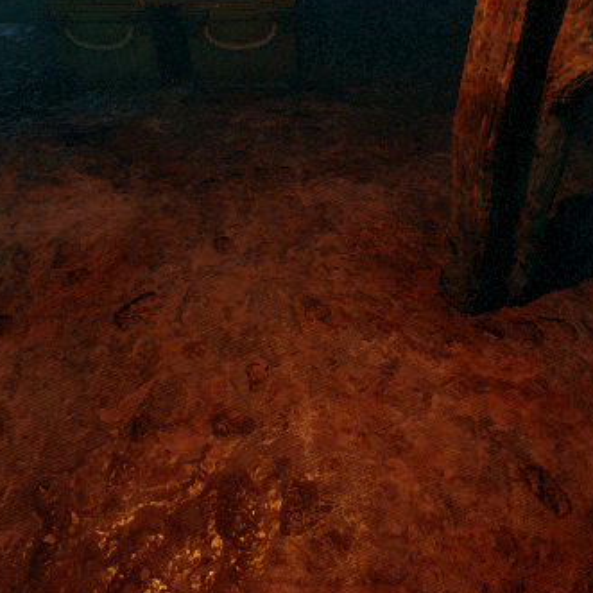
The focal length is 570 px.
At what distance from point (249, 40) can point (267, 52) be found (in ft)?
0.62

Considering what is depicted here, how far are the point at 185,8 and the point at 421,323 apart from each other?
11.3ft

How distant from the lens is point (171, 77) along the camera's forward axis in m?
5.39

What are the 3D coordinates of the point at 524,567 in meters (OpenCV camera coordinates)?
(0.84, 0.98, 2.23)

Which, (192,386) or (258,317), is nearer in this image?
(192,386)

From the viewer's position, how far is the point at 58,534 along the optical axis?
2.42 metres

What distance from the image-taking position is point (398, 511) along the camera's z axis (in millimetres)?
2403

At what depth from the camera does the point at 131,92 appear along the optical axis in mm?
5248

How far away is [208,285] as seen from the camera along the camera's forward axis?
3328 millimetres

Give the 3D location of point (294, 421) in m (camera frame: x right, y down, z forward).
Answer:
(-0.01, 0.56, 2.70)

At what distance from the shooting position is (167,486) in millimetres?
2549

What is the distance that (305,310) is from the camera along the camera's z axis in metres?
3.12

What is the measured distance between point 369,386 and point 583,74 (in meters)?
1.62

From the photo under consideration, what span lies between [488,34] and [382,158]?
2170mm

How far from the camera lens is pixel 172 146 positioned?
4545mm

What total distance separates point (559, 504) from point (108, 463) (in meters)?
1.90

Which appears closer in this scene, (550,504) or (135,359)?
(550,504)

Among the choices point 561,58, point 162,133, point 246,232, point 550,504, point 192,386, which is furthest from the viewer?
point 162,133

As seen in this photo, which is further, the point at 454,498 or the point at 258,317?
the point at 258,317

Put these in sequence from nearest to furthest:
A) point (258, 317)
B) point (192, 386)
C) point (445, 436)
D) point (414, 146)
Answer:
point (445, 436)
point (192, 386)
point (258, 317)
point (414, 146)

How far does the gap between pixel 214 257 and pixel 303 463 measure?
1.48 meters

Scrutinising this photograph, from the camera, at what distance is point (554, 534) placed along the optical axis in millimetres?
2293

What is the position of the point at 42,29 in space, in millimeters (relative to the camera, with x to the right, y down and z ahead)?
(-3049, -3220, 6603)
